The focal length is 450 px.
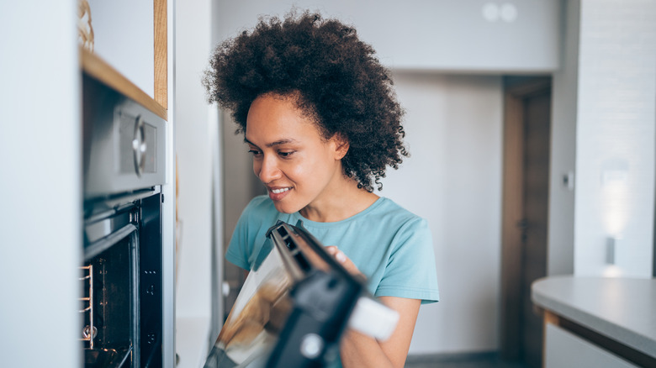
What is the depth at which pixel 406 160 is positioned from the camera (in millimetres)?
3867

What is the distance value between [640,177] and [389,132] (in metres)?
2.75

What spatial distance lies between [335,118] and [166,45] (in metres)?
0.48

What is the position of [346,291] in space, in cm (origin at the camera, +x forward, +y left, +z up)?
(39, -2, -9)

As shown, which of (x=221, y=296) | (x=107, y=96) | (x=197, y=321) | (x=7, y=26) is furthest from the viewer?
(x=221, y=296)

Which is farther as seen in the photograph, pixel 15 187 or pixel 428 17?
pixel 428 17

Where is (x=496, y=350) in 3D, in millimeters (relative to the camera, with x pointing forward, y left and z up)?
(4074, -1516, -1500)

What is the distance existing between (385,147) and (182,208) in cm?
98

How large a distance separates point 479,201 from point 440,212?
375 millimetres

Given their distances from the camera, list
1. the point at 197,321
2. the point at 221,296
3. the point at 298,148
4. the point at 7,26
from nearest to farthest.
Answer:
1. the point at 7,26
2. the point at 298,148
3. the point at 197,321
4. the point at 221,296

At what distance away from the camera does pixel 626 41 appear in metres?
3.18

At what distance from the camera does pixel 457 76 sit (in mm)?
3969

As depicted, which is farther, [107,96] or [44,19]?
[107,96]

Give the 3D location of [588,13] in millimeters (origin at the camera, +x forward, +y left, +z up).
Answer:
(3102, -1781, 1165)

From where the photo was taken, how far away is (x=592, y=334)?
1.98 m

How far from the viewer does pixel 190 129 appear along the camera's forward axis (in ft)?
6.21

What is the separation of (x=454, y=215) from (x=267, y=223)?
2967mm

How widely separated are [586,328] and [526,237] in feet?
6.82

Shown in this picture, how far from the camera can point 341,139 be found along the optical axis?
1247mm

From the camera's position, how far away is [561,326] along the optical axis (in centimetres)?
219

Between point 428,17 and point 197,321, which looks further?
point 428,17

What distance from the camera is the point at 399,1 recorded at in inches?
123

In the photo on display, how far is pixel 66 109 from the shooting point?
35 cm
